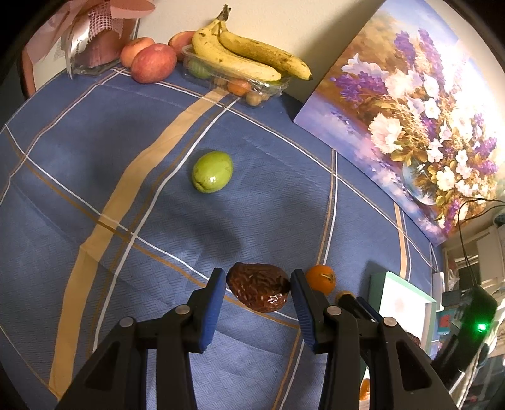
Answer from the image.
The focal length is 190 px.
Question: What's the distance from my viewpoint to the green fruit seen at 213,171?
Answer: 17.5 cm

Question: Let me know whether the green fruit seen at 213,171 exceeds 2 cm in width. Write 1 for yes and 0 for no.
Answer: 1

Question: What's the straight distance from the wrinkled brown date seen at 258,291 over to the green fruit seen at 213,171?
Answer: 11.7 cm

